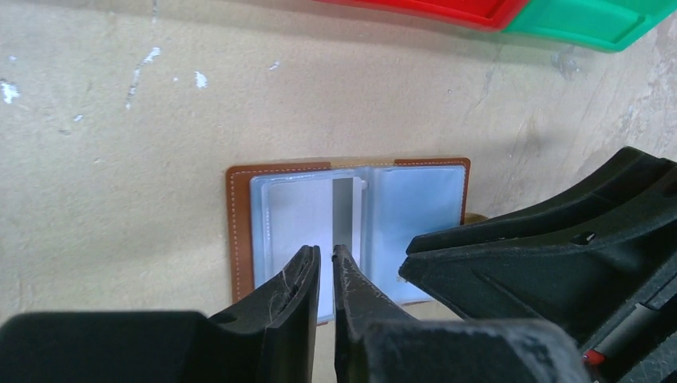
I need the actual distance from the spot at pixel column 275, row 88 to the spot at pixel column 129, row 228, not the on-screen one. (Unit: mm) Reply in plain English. Straight-line distance, the spot at pixel column 275, row 88 to the spot at pixel column 129, row 228: 99 millimetres.
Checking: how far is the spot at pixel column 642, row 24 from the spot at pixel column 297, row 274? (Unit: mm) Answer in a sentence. The vector from the spot at pixel column 642, row 24 to the spot at pixel column 297, row 274 has a length of 278 millimetres.
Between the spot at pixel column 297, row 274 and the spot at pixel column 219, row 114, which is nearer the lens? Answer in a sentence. Between the spot at pixel column 297, row 274 and the spot at pixel column 219, row 114, the nearer to the camera turns out to be the spot at pixel column 297, row 274.
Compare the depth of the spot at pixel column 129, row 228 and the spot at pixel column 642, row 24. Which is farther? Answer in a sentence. From the camera's viewpoint, the farther of the spot at pixel column 129, row 228 and the spot at pixel column 642, row 24 is the spot at pixel column 642, row 24.
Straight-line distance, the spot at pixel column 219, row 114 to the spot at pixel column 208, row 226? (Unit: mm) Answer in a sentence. A straight line from the spot at pixel column 219, row 114 to the spot at pixel column 208, row 226 would be 58 millimetres long.
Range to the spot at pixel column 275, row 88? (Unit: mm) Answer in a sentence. The distance between the lens and the spot at pixel column 275, row 88 is 178 millimetres.
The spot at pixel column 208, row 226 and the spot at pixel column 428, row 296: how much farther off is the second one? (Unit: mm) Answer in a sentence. The difference in camera distance, the spot at pixel column 428, row 296 minus the spot at pixel column 208, row 226, is 73 millimetres.
